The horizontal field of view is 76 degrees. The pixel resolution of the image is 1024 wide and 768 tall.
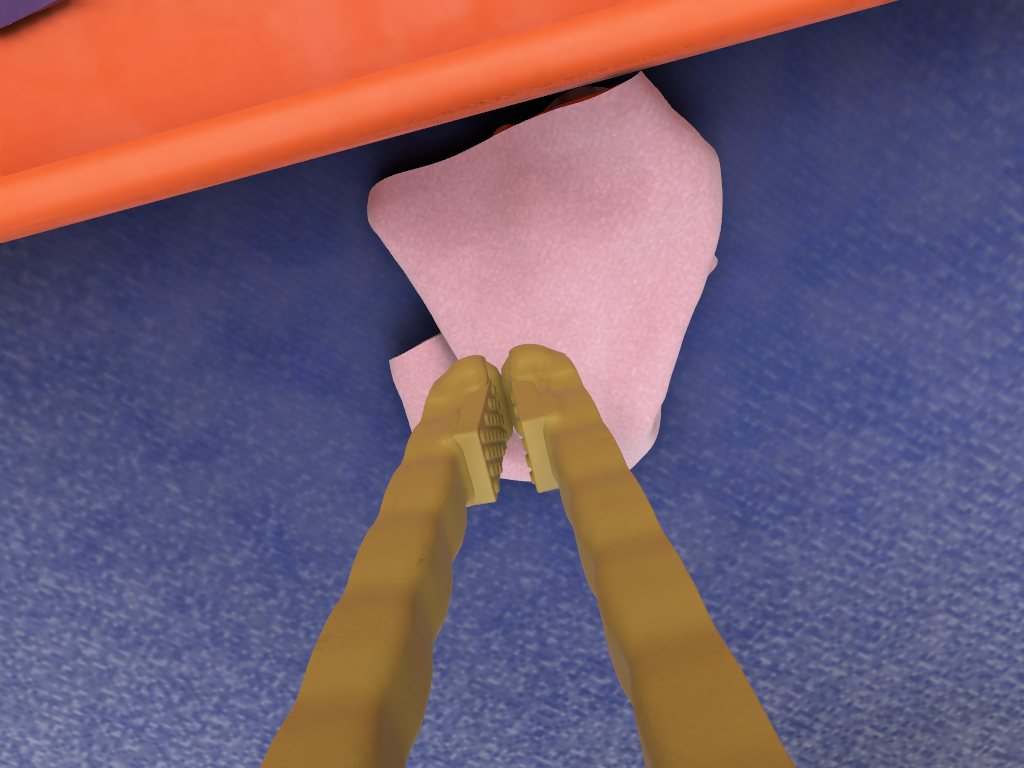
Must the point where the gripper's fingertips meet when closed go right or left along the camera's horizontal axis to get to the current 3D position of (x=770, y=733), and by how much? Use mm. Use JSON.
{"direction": "right", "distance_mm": 26}

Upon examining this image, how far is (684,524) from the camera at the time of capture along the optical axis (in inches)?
14.98

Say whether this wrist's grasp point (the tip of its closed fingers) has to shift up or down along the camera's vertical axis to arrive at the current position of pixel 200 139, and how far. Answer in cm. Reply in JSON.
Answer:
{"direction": "up", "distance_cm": 6.7}

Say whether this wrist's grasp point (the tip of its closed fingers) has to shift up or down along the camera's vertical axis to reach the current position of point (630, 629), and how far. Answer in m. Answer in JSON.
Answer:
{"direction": "down", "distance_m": 0.026}

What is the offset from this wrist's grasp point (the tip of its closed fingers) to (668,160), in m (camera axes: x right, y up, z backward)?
(0.062, 0.090, -0.078)

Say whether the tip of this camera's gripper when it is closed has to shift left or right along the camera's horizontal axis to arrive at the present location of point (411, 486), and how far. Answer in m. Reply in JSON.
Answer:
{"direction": "left", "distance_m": 0.018}

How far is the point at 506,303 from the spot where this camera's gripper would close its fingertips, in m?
0.123

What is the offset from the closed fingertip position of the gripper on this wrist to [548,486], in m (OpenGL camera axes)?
(0.009, -0.019, 0.032)

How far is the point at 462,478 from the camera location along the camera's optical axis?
138 mm

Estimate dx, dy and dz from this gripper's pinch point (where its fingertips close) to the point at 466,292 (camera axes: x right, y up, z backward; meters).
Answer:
(-0.019, 0.045, -0.120)

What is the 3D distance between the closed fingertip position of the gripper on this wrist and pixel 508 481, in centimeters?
20.1

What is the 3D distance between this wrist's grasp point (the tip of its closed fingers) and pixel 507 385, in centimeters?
0.9

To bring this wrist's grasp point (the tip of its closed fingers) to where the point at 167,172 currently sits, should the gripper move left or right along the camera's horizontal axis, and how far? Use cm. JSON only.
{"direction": "left", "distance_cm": 9.0}

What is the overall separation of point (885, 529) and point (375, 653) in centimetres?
38.7

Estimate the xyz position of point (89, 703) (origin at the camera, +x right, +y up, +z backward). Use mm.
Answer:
(-275, -208, -423)

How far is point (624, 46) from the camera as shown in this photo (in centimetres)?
16.3

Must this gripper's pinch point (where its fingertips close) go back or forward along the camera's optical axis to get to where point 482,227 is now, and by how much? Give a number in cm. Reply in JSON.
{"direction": "forward", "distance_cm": 11.4}

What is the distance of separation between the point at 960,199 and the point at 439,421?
30.3cm

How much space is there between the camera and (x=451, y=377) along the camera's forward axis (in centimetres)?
16.3

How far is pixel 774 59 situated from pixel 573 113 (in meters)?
0.109
